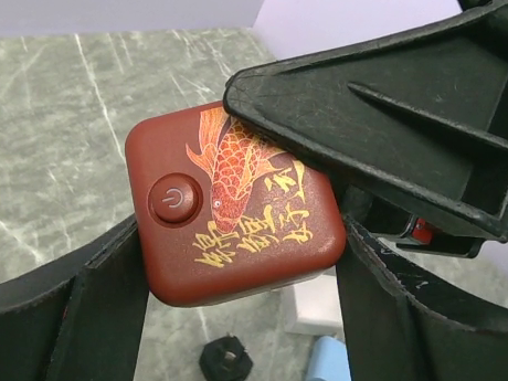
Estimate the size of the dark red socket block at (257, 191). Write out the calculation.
Physical size ≈ 5.4 cm
Opposite edges: (138, 222), (324, 175)
Size in the image = √((324 - 138)² + (222 - 175)²) = 192 px
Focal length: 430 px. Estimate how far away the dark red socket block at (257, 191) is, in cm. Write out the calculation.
Distance from the camera = focal length · physical size / size in the image = 430 · 5.4 / 192 = 12.1 cm
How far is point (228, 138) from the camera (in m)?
0.125
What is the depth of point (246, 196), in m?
0.120
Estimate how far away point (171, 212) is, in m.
0.118
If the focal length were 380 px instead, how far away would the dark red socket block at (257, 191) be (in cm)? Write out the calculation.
Distance from the camera = focal length · physical size / size in the image = 380 · 5.4 / 192 = 10.7 cm
